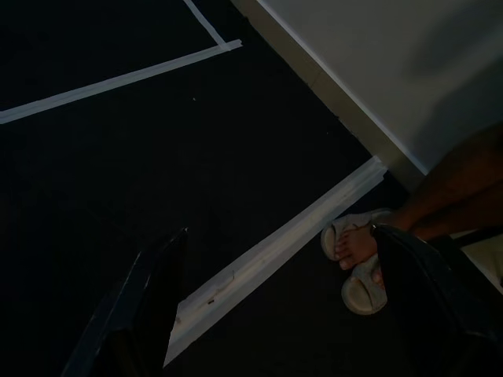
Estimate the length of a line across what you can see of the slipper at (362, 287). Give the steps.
True size ~ 12.6 cm
Edges: (357, 265), (368, 314)
Apparent size = sqrt((368 - 357)**2 + (314 - 265)**2) = 50 px
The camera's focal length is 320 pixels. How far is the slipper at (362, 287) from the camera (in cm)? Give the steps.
Distance from the camera = focal length * true size / apparent size = 320 * 12.6 / 50 = 80.6 cm
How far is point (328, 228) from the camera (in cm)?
91.5
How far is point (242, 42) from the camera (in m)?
1.197
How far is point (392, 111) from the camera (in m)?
0.996
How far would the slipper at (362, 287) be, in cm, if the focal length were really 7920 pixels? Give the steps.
Distance from the camera = focal length * true size / apparent size = 7920 * 12.6 / 50 = 1995.8 cm
